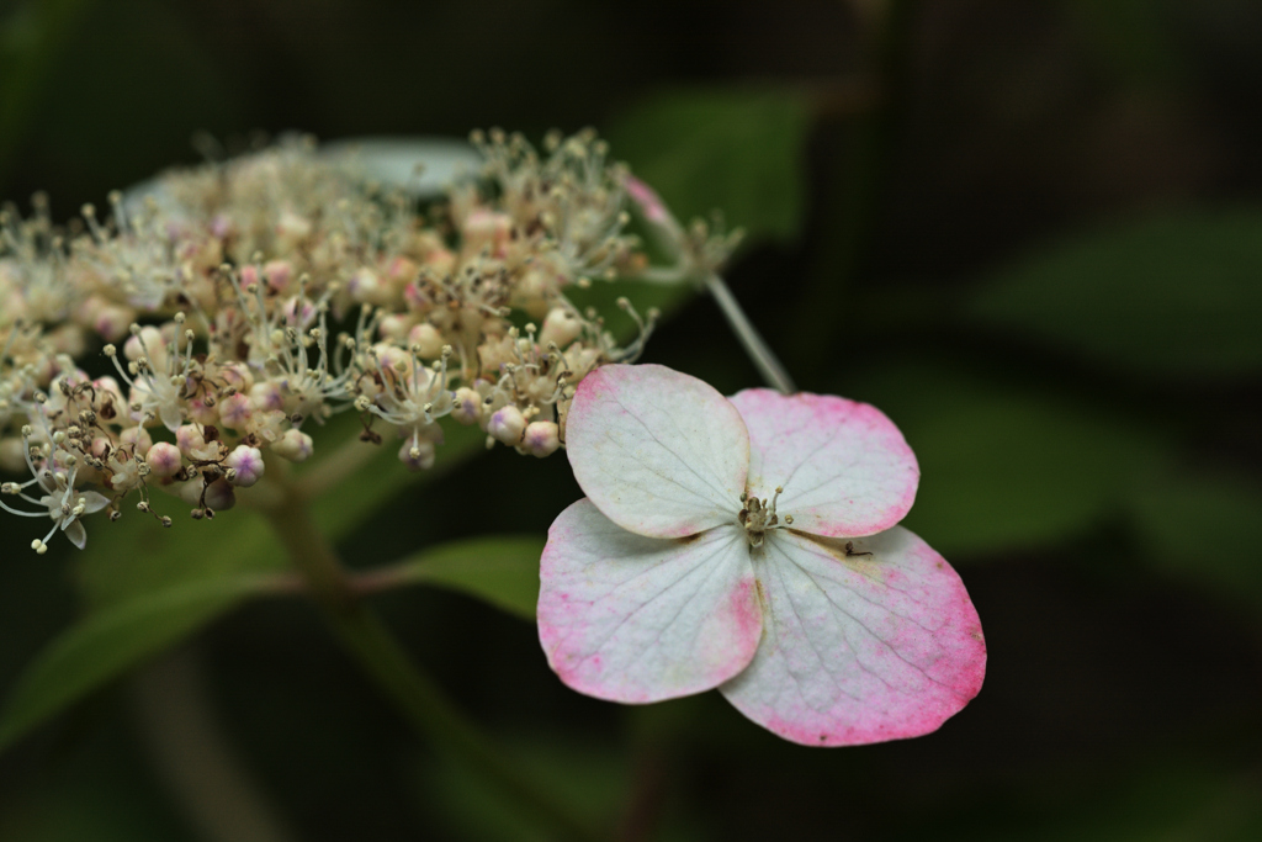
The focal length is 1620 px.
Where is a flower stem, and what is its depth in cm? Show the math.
Pixel: (749, 337)
Edge pixels: (708, 275), (789, 393)
Size in pixels = sqrt((789 - 708)^2 + (393 - 275)^2) = 143 px
Real size ≈ 1.1 cm
Distance = focal length * real size / size in pixels = 1620 * 1.1 / 143 = 12.5 cm
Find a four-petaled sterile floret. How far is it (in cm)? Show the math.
Pixel: (751, 566)
Edge pixels: (569, 460), (979, 679)
Size in pixels = sqrt((979 - 569)^2 + (679 - 460)^2) = 465 px
Real size ≈ 2.8 cm
Distance = focal length * real size / size in pixels = 1620 * 2.8 / 465 = 9.8 cm
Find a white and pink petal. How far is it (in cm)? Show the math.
Pixel: (858, 640)
Edge pixels: (720, 688), (980, 625)
Size in pixels = sqrt((980 - 720)^2 + (688 - 625)^2) = 268 px
Real size ≈ 1.6 cm
Distance = focal length * real size / size in pixels = 1620 * 1.6 / 268 = 9.7 cm
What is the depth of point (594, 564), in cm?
9.8
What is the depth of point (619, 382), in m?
0.100
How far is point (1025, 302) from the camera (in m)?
0.169
